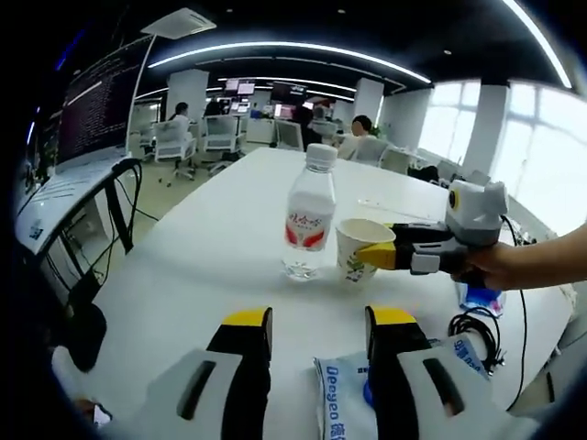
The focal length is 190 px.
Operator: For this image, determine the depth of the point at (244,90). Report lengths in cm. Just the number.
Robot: 257.8
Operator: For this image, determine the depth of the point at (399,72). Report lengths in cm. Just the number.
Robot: 334.4
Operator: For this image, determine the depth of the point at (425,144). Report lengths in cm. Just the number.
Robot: 357.3
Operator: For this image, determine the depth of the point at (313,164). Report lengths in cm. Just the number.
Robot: 19.3
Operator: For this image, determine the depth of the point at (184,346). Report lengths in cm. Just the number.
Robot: 14.4
